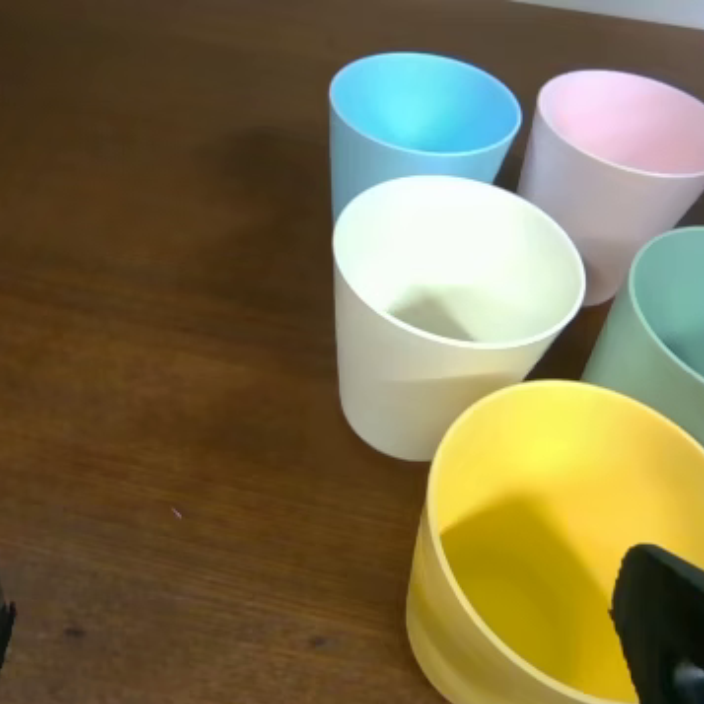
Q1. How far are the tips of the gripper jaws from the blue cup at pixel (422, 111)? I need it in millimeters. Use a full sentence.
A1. From the end effector fingertips to the blue cup at pixel (422, 111) it is 242mm.

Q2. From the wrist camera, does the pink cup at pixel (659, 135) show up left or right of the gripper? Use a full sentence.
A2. With the gripper as reference, the pink cup at pixel (659, 135) sits to the right.

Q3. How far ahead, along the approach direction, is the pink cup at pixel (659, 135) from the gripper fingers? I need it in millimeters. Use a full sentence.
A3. Depth-wise, along the approach, the pink cup at pixel (659, 135) lies in front of the fingers by 221mm.

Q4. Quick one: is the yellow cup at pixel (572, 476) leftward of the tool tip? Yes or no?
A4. no

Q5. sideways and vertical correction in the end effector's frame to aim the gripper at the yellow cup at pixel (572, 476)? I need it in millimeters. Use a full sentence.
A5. Aligning the claw with the yellow cup at pixel (572, 476) in gripper coordinates takes 74mm right and 40mm down.

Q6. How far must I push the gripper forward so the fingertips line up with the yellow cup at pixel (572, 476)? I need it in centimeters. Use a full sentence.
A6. Depth-wise, along the approach, the yellow cup at pixel (572, 476) lies in front of the fingers by 7.9cm.

